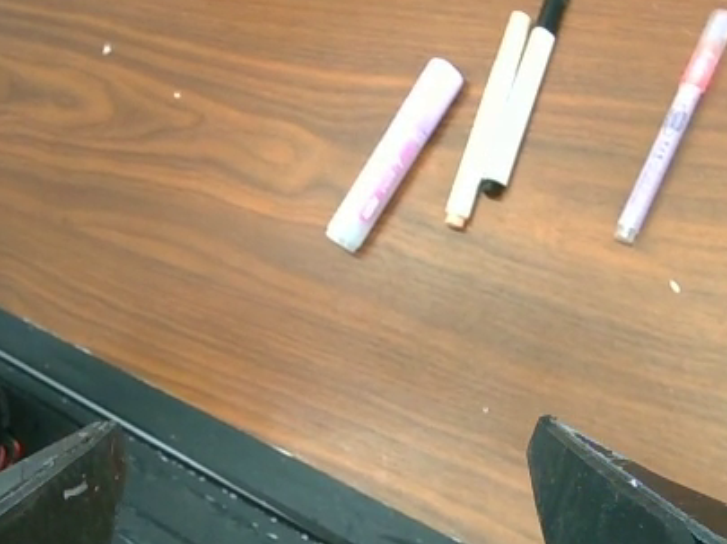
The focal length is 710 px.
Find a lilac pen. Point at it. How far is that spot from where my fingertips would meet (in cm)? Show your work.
Where the fingertips would meet: pixel (323, 439), depth ≈ 14.9 cm
Lilac pen: pixel (433, 92), depth ≈ 39.5 cm
Forward = object depth − fingertip depth = 39.5 − 14.9 = 24.6 cm
Right of the fingertips ≈ 5.9 cm
Down from the fingertips ≈ -16.5 cm
Straight-line distance = √(forward² + right² + down²) = √(24.6² + 5.9² + (-16.5)²) = 30.2 cm
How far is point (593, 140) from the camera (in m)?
0.368
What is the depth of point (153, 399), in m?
0.475
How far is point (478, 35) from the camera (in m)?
0.404
